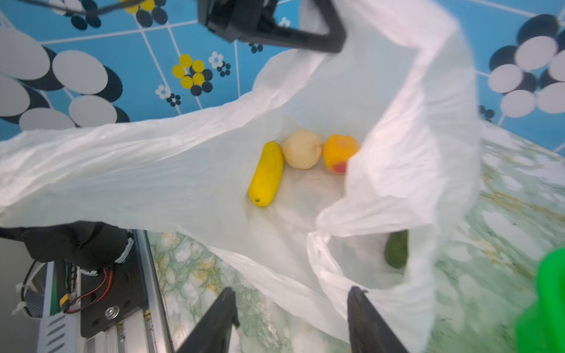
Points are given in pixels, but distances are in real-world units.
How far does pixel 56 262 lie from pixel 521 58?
0.886m

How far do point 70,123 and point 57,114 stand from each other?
0.082 ft

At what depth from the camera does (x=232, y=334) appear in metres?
0.261

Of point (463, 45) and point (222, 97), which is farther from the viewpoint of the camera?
point (222, 97)

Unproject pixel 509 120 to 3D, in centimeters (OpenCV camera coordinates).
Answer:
(51.2, -11.9, 46.7)

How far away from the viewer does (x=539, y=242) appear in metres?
0.300

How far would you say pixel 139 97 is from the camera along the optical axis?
0.509 meters

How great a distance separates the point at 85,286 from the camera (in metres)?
0.300

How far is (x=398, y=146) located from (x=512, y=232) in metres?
0.344

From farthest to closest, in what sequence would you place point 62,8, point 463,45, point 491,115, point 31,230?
point 491,115 → point 62,8 → point 31,230 → point 463,45

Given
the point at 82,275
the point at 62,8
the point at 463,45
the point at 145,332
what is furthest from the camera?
the point at 62,8

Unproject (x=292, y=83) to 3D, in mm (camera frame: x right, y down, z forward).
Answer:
(8, -66, 163)

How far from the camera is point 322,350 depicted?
246mm

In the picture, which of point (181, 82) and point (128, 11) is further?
point (181, 82)

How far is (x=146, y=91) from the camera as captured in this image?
50.9cm

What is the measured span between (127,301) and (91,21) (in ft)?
1.480

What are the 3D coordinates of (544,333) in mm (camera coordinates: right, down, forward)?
(233, 132, 185)

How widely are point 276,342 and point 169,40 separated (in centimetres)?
55.8

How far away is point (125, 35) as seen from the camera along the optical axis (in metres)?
0.432

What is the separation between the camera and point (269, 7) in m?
0.129

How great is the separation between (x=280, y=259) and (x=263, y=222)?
6.3 cm

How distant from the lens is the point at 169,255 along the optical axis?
329 millimetres

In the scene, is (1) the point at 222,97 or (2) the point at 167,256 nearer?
(2) the point at 167,256
